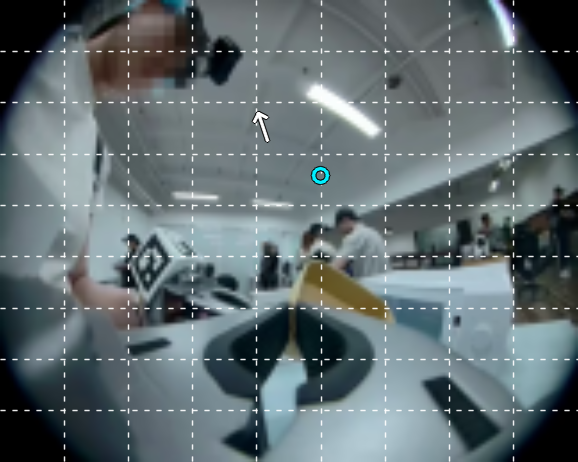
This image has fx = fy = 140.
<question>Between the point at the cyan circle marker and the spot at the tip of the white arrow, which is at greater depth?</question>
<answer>the point at the cyan circle marker</answer>
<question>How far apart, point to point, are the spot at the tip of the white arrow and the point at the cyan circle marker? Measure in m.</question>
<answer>2.56 metres</answer>
